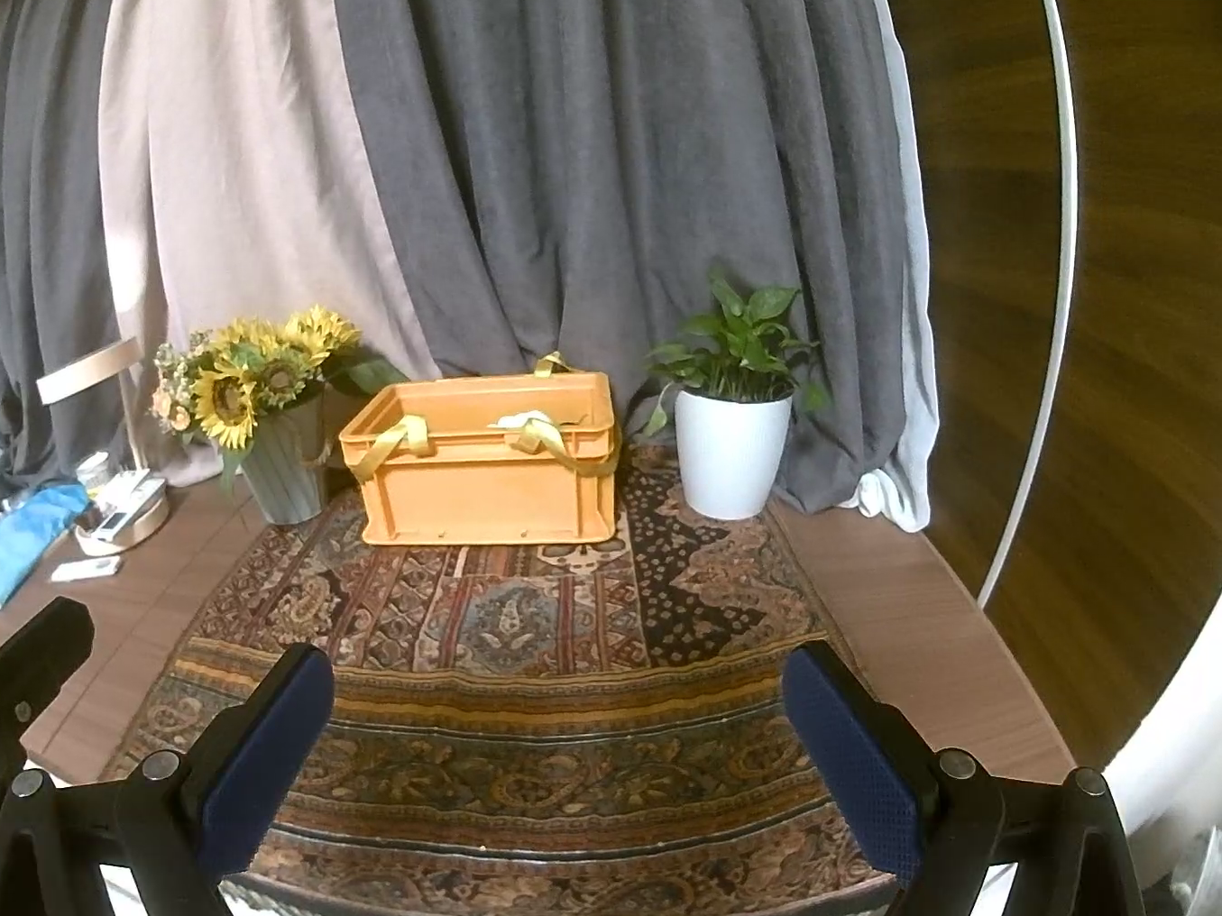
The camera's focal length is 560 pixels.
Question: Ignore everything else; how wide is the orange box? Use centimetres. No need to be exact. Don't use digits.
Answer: twenty-nine centimetres

